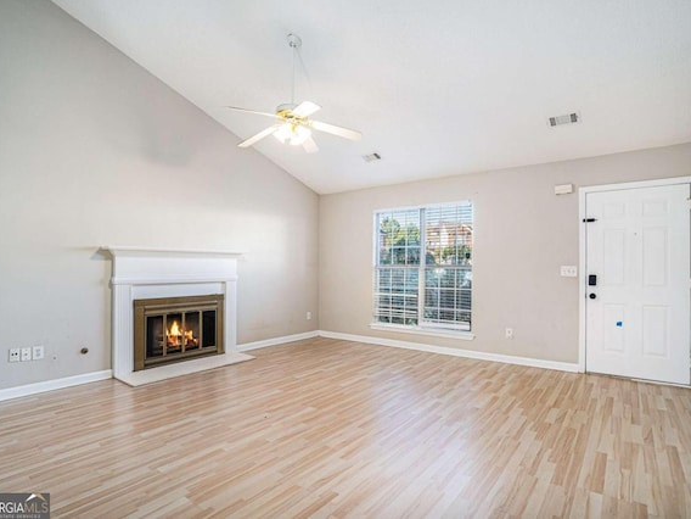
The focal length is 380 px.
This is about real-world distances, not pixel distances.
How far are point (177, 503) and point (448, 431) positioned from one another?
189cm

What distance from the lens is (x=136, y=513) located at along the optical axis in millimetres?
1976

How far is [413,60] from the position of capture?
3.53 metres

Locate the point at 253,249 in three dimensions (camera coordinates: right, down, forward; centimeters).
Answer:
(-140, -16, 592)

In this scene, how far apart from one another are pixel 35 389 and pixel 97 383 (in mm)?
508

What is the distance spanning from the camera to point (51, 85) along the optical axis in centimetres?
396

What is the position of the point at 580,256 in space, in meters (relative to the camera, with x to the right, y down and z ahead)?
(2.82, -0.04, 4.43)

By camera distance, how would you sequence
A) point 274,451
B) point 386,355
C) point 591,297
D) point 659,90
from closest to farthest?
point 274,451 → point 659,90 → point 591,297 → point 386,355

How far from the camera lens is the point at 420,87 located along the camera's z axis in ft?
12.7

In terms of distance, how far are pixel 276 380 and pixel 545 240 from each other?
3.68m

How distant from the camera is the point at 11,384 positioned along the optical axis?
3.75 metres

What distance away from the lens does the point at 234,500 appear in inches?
82.2

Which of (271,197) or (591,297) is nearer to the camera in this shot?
(591,297)

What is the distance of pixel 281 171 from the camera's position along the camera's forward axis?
6330 millimetres

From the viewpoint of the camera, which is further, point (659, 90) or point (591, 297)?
point (591, 297)

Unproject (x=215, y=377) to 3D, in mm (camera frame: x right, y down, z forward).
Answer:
(-1478, 1347, 4434)

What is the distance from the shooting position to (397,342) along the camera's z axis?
6.01m

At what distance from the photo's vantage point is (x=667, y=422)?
3.02 meters

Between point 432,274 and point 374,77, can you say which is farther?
point 432,274

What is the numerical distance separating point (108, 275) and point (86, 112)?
177cm

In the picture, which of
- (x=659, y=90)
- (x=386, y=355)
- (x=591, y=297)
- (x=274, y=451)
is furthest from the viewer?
(x=386, y=355)

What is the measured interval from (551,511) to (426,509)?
651 millimetres

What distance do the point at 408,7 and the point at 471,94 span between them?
116 cm
